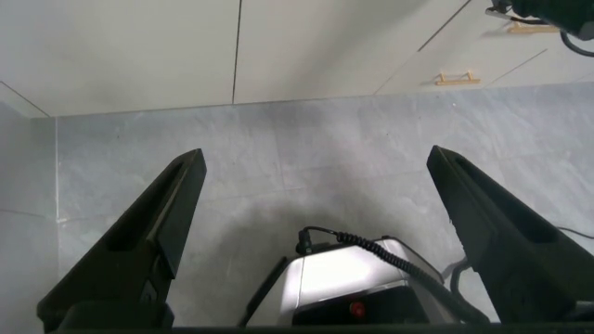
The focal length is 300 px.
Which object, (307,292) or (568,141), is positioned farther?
(568,141)

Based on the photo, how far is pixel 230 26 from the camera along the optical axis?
0.49 m

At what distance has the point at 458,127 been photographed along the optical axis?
1072 millimetres

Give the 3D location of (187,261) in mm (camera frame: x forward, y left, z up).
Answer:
(755, 275, -228)

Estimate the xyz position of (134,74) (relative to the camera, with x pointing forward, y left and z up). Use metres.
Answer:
(0.569, 0.308, 0.182)

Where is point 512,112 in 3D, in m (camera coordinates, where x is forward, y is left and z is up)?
(1.158, -0.839, 0.224)

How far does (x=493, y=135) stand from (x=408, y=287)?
0.78m

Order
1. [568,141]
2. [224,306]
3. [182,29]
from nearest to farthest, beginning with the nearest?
[182,29] → [224,306] → [568,141]

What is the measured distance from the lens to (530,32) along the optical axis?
681 millimetres

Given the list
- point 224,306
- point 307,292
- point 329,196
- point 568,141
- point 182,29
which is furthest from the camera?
point 568,141

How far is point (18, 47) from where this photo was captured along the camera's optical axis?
1.467ft

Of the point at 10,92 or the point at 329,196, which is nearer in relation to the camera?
the point at 10,92

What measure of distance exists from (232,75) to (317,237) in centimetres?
47.8

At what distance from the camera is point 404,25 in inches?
22.95

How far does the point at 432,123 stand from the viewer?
1048 mm

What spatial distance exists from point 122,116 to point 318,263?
2.073 ft

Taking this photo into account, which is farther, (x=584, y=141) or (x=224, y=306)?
(x=584, y=141)

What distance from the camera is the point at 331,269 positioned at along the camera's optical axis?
614 mm

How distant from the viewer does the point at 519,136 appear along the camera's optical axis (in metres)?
1.13

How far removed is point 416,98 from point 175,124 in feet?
2.62

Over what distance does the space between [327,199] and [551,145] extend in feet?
3.16

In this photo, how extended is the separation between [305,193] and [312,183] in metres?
0.04

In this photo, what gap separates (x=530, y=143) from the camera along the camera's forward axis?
3.717 ft
